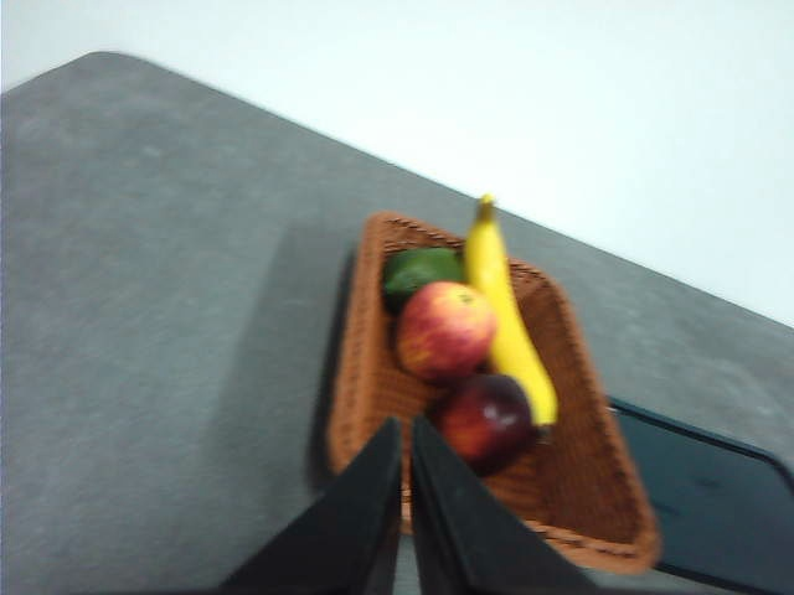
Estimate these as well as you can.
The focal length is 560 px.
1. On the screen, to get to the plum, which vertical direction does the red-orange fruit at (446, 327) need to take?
Down.
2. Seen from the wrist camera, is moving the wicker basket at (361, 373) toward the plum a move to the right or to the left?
Right.
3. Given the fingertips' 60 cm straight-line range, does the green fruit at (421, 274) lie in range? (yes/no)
Yes.
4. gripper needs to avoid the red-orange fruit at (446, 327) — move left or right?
Left.
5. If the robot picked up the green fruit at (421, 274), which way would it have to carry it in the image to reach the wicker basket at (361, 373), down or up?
Down.
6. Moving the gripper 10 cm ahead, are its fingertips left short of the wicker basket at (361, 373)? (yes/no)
Yes.
